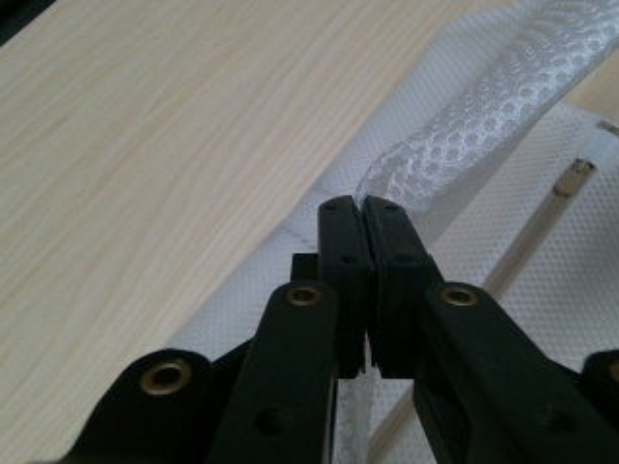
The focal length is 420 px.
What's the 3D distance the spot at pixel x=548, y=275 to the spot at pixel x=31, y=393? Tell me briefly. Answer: It's about 29.2 cm.
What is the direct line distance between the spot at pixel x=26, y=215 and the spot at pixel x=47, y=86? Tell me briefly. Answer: Just about 11.3 cm.
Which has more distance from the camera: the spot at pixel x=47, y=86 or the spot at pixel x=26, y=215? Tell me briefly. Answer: I think the spot at pixel x=47, y=86.
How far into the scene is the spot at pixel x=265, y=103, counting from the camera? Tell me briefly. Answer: Its depth is about 29.2 cm.
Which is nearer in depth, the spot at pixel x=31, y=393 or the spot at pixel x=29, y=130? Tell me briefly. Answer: The spot at pixel x=31, y=393.
